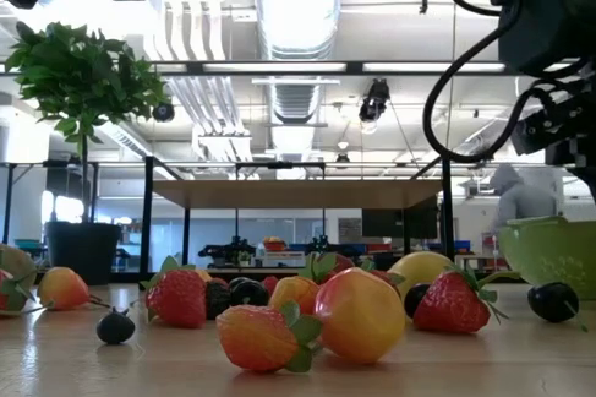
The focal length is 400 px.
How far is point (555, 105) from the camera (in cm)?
31.2
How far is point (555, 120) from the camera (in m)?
0.312
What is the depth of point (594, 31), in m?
0.293
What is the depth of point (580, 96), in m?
0.324
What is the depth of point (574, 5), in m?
0.280
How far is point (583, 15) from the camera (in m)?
0.284
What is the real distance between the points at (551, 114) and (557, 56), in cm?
4.5
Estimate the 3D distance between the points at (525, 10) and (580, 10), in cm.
3.5
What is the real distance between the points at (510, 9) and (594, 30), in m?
0.060
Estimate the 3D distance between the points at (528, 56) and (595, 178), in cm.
13.1
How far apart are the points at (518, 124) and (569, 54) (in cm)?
6.0
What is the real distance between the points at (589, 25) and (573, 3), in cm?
2.3
